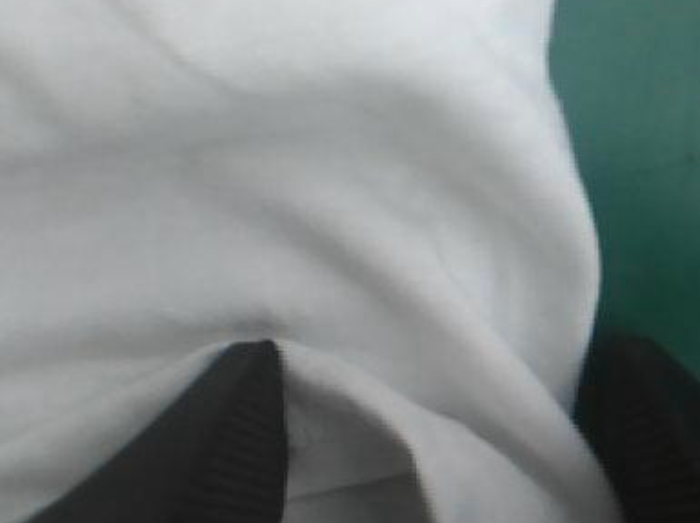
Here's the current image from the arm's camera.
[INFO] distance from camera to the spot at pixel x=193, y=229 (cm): 11.5
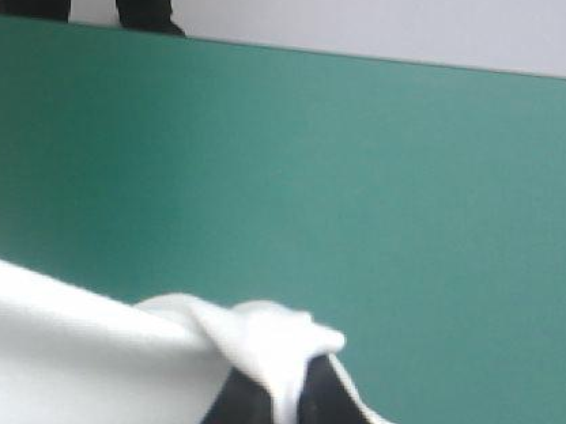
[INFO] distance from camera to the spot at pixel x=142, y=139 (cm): 59.9
